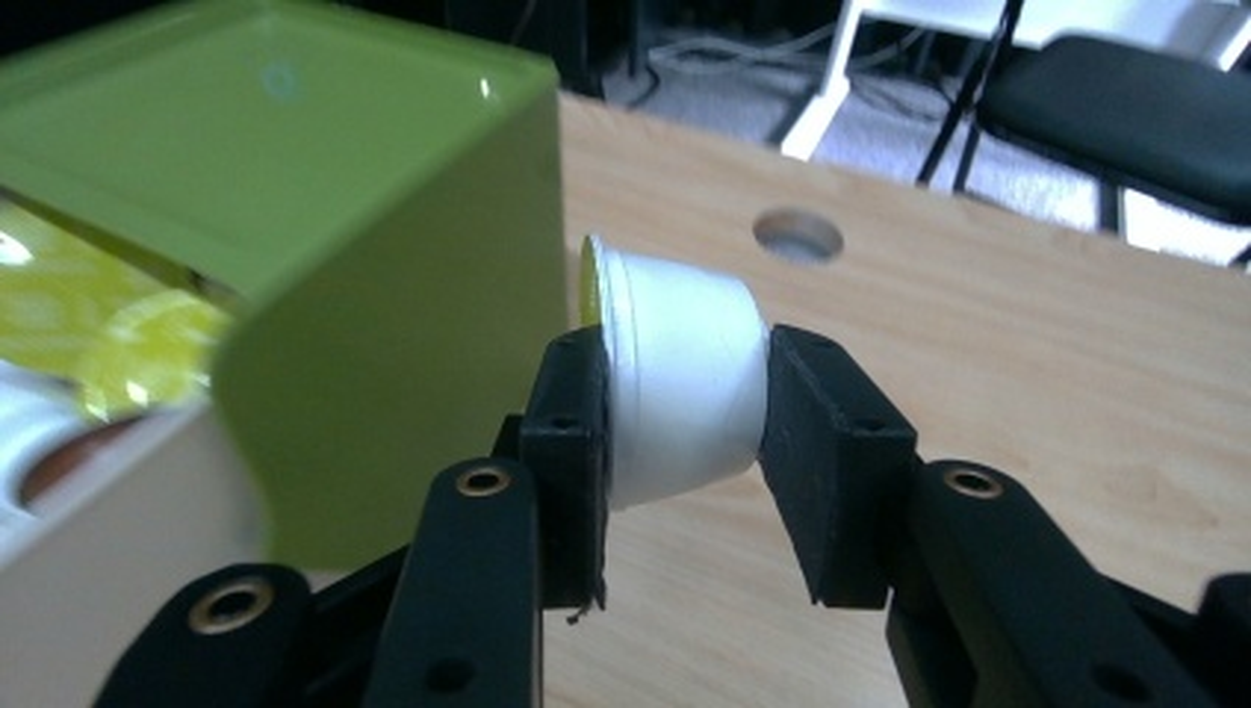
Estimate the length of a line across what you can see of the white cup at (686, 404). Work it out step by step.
Physical span ≈ 3.9 cm
Edges: (664, 261), (699, 485)
Span in the image = √((699 - 664)² + (485 - 261)²) = 227 px
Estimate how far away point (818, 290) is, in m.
0.329
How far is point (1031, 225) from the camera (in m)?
0.375
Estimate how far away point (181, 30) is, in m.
0.215
